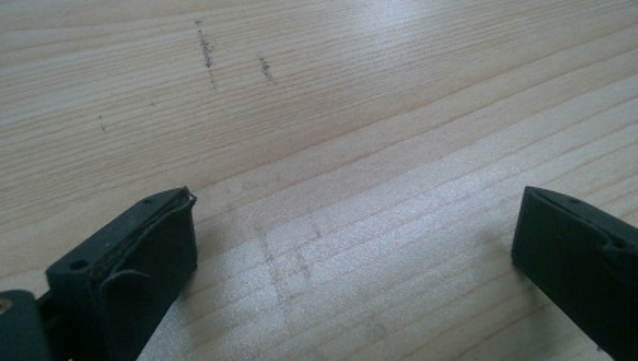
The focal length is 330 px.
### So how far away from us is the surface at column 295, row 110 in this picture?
12.4 cm

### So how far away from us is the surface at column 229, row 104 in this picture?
12.5 cm

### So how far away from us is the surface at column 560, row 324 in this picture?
9.1 cm

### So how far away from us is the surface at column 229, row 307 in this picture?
9.3 cm

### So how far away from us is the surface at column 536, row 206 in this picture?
7.9 cm

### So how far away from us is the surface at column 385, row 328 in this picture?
9.1 cm

